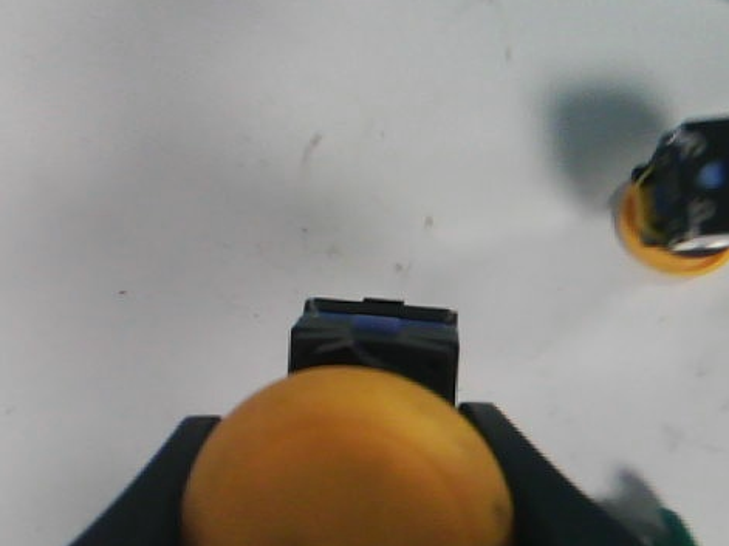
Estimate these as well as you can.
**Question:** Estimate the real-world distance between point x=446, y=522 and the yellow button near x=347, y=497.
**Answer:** 0.01 m

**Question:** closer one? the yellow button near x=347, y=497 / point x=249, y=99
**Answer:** The yellow button near x=347, y=497

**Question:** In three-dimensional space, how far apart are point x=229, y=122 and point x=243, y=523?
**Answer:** 0.24 m

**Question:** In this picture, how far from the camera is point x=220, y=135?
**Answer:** 0.30 m

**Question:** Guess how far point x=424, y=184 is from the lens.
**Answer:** 0.29 m

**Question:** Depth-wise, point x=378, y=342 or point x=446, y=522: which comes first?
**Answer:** Point x=446, y=522

